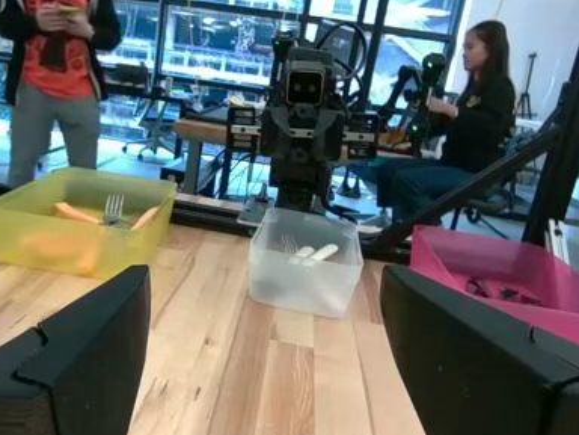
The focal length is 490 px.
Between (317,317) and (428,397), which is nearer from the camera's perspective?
(428,397)

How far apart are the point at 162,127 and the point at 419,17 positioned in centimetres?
244.5

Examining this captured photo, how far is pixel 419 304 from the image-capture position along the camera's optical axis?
0.307 feet

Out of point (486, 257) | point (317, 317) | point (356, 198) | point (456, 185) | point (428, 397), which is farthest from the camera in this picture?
point (356, 198)

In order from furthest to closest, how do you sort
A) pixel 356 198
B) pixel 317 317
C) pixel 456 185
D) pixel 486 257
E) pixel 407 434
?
1. pixel 356 198
2. pixel 456 185
3. pixel 486 257
4. pixel 317 317
5. pixel 407 434

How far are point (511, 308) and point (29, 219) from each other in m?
0.515

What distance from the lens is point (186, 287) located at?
562 millimetres

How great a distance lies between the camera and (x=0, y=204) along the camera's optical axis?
539 millimetres

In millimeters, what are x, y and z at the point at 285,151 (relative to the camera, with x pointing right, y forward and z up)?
(-6, 562, 75)

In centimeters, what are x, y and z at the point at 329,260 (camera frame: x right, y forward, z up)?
(5.2, 69.1, -5.9)

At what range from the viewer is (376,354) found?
19.89 inches

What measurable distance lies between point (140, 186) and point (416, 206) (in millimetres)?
1861

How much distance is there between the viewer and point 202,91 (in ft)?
13.761

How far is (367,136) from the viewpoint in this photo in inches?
23.50

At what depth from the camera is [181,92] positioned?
4.180 meters

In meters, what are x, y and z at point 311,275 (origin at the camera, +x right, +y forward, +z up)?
(0.022, 0.548, -0.063)

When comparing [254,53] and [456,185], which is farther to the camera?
[254,53]

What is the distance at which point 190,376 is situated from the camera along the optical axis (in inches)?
15.99

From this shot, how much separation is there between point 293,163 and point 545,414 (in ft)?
2.204

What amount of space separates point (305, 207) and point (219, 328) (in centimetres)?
30.8

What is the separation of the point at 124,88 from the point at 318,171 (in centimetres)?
381.7

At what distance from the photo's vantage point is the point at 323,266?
21.39 inches

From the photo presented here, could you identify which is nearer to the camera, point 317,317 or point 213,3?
point 317,317
